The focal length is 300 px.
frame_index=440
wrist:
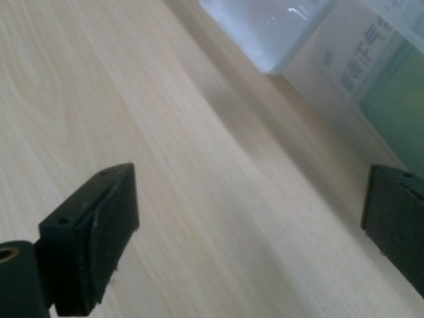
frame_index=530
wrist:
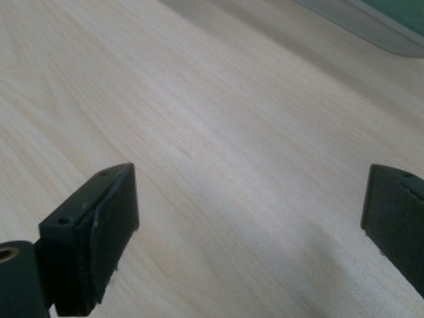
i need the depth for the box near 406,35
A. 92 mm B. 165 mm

B

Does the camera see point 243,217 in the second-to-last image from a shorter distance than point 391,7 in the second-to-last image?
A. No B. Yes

A

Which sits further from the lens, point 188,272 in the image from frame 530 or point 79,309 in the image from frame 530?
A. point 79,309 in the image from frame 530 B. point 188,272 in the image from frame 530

B

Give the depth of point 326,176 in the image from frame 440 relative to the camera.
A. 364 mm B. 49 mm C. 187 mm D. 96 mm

C

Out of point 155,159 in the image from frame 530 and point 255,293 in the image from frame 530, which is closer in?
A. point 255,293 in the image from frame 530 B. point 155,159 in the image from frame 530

A

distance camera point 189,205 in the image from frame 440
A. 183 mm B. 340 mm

A

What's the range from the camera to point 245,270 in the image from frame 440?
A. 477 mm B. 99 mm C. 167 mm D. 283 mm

C

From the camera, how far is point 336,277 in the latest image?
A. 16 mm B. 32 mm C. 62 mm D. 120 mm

D

